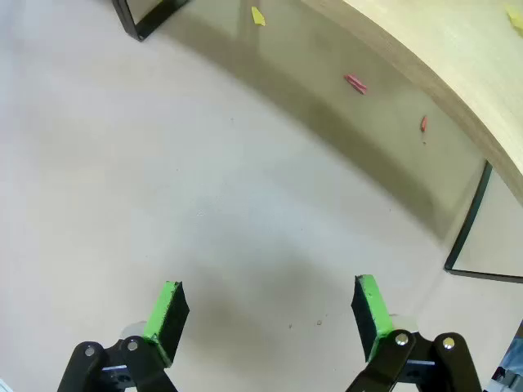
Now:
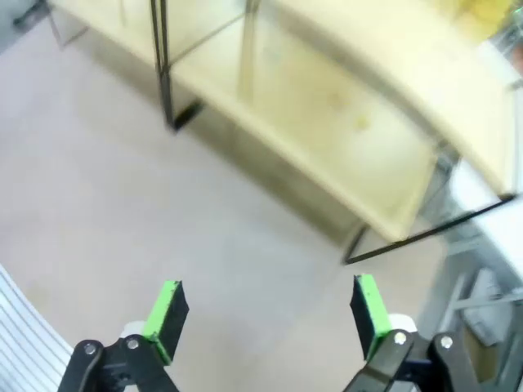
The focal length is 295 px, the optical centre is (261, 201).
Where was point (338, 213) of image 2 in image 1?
[441, 182]
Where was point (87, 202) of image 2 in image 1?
[7, 179]
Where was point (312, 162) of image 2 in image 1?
[479, 85]
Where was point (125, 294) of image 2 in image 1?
[74, 335]
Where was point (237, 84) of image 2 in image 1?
out of view
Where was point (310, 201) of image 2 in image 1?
[398, 159]
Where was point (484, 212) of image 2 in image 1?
out of view
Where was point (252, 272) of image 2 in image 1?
[293, 298]
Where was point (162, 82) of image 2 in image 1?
out of view
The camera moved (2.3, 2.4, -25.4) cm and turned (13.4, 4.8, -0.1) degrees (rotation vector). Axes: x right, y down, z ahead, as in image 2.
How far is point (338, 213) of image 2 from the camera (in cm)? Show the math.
Match in image 1: (441, 182)
Lens distortion: too large to triangulate
Estimated depth ≈ 54.0 cm
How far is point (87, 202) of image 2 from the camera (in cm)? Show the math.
Match in image 1: (7, 179)
Lens distortion: too large to triangulate
Estimated depth ≈ 45.3 cm
